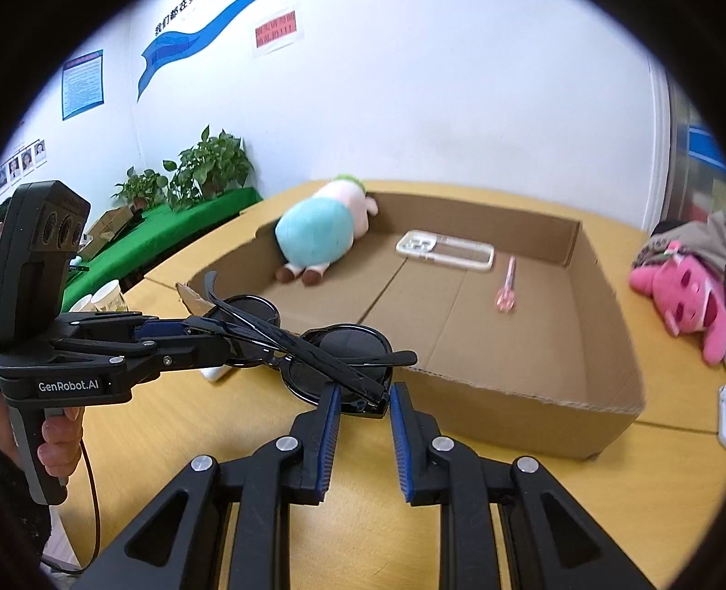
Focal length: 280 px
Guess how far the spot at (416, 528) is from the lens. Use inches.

5

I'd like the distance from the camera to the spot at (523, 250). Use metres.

0.40

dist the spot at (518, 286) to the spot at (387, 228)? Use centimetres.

26

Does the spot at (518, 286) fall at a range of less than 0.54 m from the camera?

yes

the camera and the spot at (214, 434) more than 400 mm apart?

no

